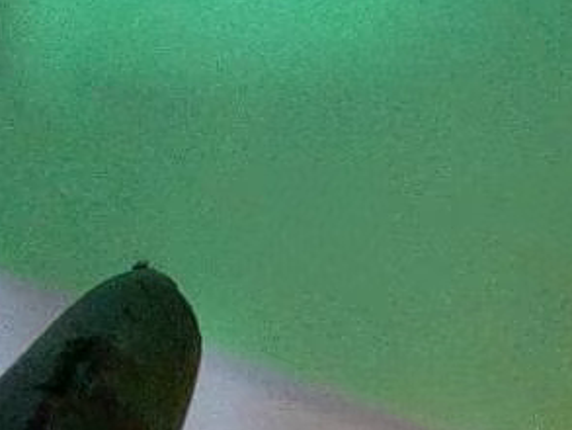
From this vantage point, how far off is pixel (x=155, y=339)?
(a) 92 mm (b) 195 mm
a
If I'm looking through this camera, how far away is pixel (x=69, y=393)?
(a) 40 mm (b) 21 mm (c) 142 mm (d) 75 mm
d
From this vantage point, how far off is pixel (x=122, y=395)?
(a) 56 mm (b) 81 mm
b
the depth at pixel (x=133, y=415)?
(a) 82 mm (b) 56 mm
a
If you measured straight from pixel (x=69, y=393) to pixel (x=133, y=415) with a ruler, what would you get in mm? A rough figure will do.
9 mm.
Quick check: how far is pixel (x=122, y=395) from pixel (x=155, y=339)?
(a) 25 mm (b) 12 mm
b
